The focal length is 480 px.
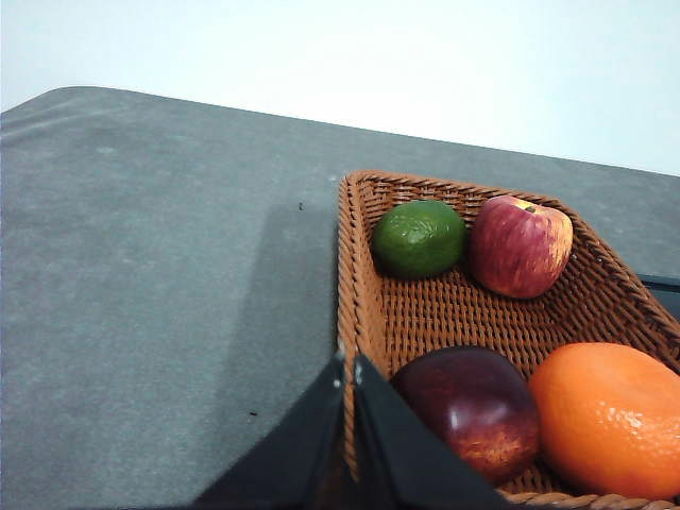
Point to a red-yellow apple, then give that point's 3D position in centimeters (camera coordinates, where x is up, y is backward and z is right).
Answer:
(520,244), at (0.6, -33.2, 11.4)

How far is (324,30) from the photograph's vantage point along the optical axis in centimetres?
64.8

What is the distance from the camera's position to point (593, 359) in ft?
0.75

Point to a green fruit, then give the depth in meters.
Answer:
[419,240], 0.336 meters

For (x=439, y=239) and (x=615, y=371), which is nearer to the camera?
(x=615, y=371)

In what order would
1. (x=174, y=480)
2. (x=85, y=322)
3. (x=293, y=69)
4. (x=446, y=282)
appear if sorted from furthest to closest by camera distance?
(x=293, y=69) → (x=446, y=282) → (x=85, y=322) → (x=174, y=480)

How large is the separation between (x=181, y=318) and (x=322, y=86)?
0.48 metres

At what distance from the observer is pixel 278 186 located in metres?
0.51

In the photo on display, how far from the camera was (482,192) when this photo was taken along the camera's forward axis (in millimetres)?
412

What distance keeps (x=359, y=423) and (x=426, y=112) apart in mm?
664

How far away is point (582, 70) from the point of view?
26.77 inches

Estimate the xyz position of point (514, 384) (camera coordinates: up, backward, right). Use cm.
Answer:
(-5.6, -20.7, 6.9)

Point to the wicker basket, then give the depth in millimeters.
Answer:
[361, 287], 256 millimeters

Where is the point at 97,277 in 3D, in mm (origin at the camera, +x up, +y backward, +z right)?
(-16, -331, -175)

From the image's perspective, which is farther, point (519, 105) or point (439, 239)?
point (519, 105)

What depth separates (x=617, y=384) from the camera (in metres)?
0.22

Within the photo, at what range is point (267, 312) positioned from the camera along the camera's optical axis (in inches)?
12.91

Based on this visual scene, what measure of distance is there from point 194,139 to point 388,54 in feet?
0.94

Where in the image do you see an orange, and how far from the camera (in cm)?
(611, 419), 20.4 cm

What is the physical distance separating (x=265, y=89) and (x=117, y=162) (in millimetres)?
269

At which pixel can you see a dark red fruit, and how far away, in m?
[473, 410], 0.194 m

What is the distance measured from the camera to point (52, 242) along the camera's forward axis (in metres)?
0.36
